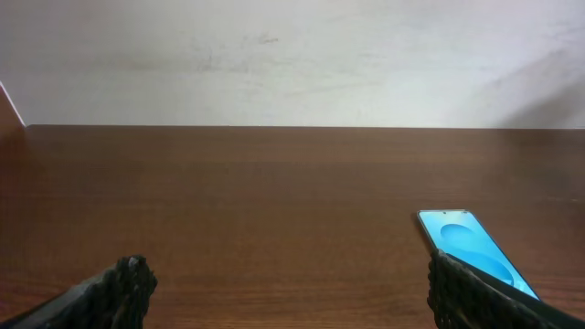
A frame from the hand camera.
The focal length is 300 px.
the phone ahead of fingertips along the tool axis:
19.9 cm
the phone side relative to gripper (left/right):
right
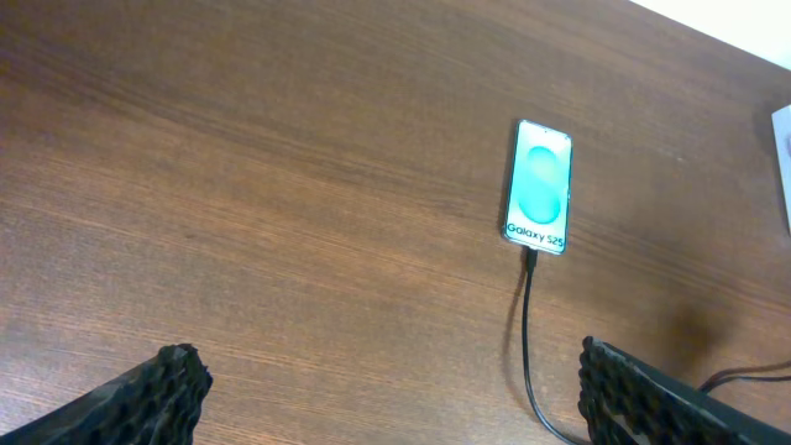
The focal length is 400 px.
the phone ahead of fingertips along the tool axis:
30.9 cm
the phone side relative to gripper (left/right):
right
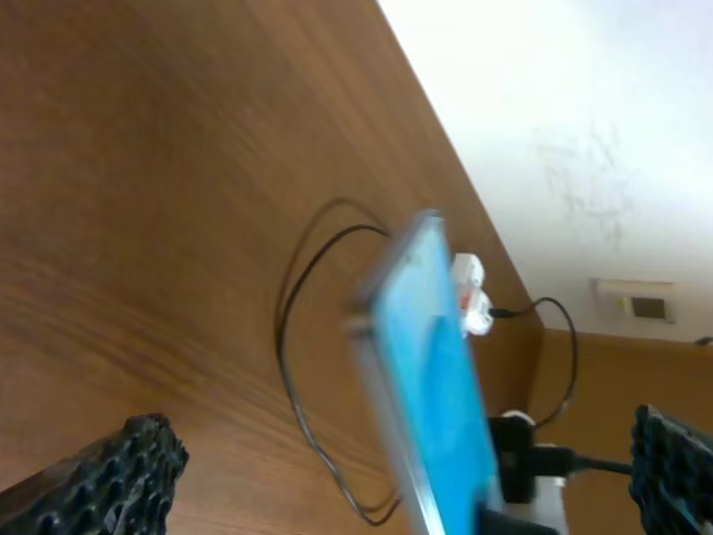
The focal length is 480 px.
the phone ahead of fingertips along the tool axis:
2.8 cm
